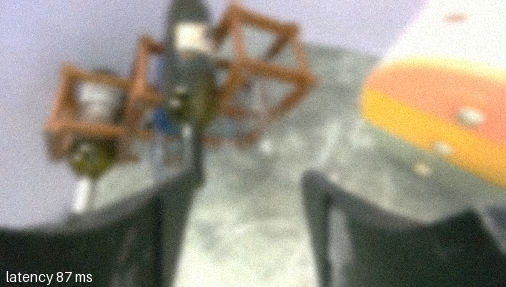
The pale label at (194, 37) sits 27 cm from the gripper's fingertips.
